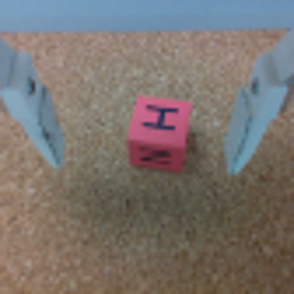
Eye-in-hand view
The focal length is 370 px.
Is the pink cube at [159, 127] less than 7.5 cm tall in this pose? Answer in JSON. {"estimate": true}
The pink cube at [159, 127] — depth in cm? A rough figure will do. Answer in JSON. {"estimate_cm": 22}
